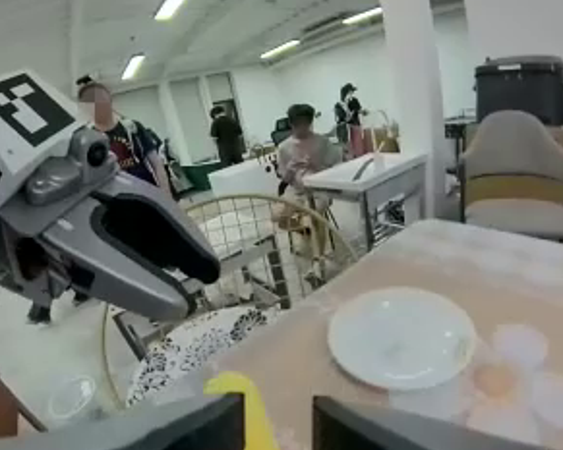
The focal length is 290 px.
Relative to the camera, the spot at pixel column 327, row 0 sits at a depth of 156.2 in.
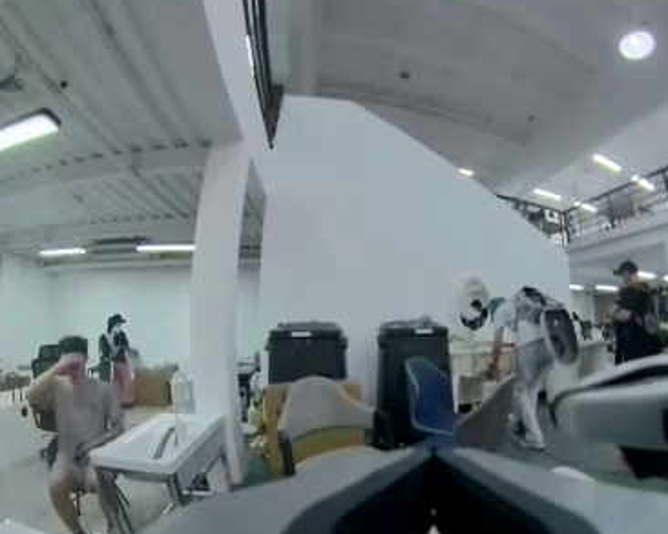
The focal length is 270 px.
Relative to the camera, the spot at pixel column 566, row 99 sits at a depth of 170.8 in.
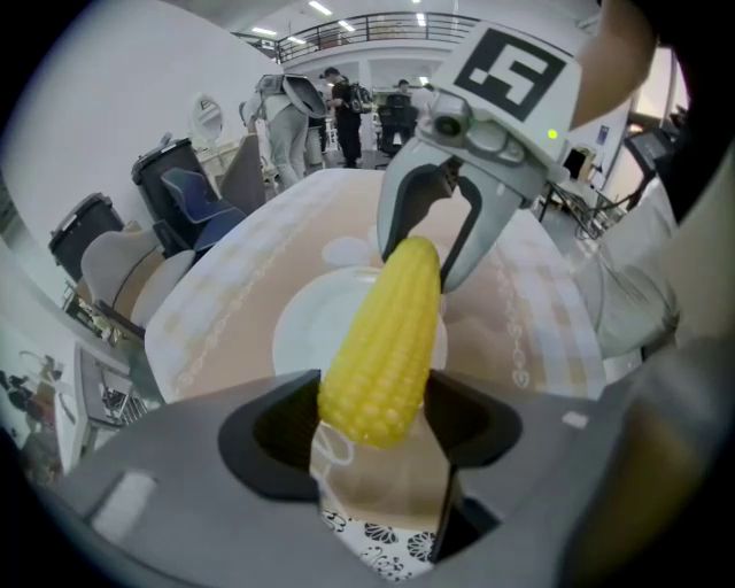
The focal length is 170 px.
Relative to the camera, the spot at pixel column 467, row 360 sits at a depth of 5.3 in.
